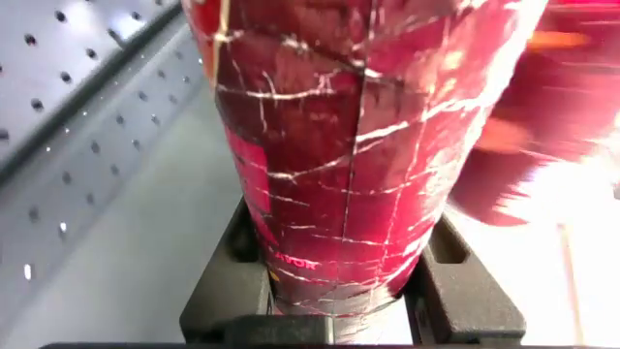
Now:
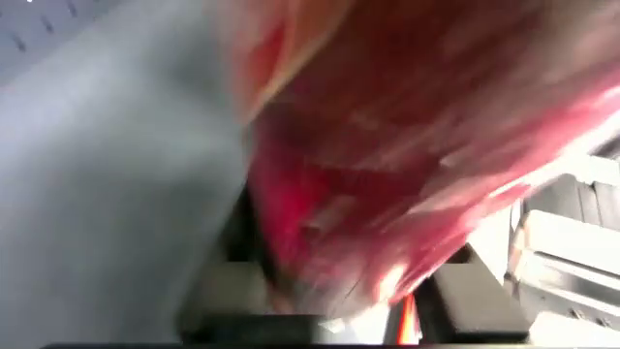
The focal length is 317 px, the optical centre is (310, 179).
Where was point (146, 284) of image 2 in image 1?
out of view
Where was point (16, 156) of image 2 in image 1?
[183, 296]
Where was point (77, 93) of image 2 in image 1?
[216, 222]
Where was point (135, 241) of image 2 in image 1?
out of view
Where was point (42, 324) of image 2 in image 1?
out of view
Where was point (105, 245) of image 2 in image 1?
out of view
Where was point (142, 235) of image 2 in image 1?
out of view
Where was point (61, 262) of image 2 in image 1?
out of view
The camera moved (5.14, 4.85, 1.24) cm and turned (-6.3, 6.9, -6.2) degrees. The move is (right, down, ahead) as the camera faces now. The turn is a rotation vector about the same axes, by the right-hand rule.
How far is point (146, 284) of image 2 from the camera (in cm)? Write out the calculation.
Same point in image 1: out of view, so can't triangulate
Estimated depth ≈ 13.7 cm
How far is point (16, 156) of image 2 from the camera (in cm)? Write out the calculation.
Same point in image 1: (183, 296)
Lens distortion: small
With the camera's turn undone = (183, 296) rotated by (6.3, -6.9, 6.2) degrees = (131, 247)
Shift in x = 131 − 16 = 115 px
Pixels from centre = 131 − 310 = -179 px
Depth = (focal length × move right − pixels from centre × move ahead) ÷ shift = (317 × 5.14 − (-179) × 1.24) ÷ 115 = (1629.38 − (-221.96)) ÷ 115 = 1851.34 ÷ 115 = 16.1 cm
